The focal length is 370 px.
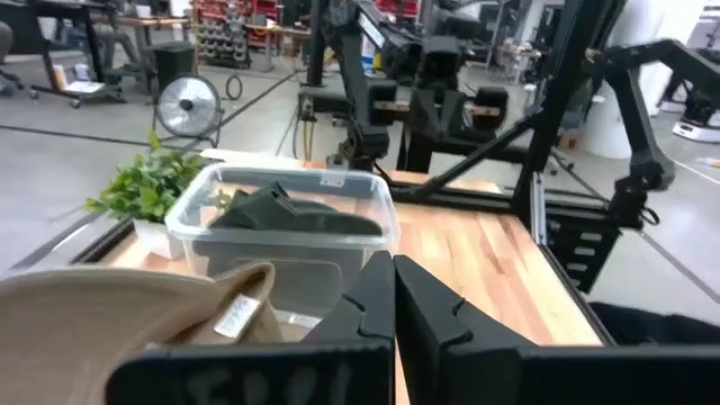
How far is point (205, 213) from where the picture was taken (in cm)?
44.3

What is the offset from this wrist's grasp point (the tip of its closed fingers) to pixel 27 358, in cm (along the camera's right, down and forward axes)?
(-18.7, 6.1, 8.1)

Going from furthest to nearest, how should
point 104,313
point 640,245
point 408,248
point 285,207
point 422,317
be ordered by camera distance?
1. point 640,245
2. point 408,248
3. point 285,207
4. point 104,313
5. point 422,317

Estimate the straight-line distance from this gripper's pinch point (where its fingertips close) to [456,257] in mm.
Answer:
557

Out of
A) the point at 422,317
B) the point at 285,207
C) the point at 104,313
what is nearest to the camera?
the point at 422,317

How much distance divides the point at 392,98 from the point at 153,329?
39.7cm

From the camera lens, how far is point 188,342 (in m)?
0.248

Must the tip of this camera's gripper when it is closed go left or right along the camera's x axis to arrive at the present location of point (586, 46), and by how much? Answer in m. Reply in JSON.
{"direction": "right", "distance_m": 0.405}

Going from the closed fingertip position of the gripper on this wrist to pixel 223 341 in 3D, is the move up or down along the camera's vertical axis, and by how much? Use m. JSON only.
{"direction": "down", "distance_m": 0.072}

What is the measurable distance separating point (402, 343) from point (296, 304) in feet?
1.304

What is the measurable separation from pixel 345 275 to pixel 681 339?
0.795 meters

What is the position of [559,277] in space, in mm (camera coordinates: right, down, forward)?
(336, 122, 619)

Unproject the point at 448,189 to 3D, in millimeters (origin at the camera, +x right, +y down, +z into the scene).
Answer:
(194, -38, 831)

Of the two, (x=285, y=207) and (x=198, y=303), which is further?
(x=285, y=207)

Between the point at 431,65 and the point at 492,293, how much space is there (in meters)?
0.351

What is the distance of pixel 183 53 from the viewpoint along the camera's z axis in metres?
3.447

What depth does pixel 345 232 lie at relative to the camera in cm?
40.7

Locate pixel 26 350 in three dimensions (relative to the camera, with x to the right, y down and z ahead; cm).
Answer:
(-17.7, 7.6, 18.9)

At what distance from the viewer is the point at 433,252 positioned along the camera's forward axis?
64.3cm

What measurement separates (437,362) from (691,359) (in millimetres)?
37

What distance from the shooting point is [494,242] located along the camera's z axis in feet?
2.273

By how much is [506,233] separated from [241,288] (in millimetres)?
593

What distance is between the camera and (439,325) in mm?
65

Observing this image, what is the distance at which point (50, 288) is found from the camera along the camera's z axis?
191 mm

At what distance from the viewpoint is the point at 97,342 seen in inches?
8.24

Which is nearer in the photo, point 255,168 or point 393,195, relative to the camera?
point 255,168
